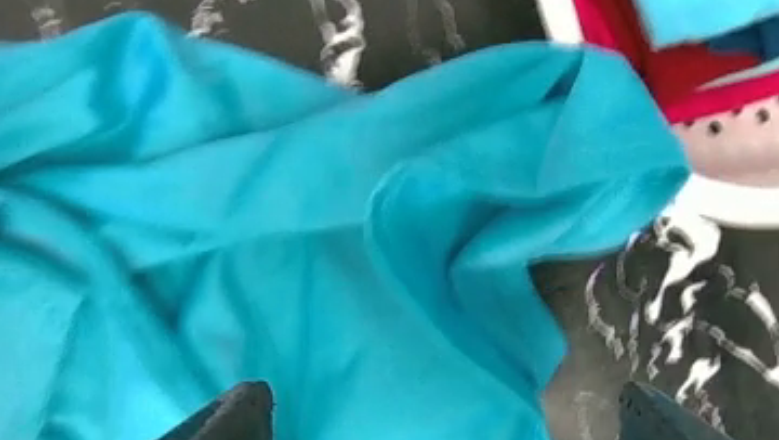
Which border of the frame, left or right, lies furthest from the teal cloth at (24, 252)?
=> right
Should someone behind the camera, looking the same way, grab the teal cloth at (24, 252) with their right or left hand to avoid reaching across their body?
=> left
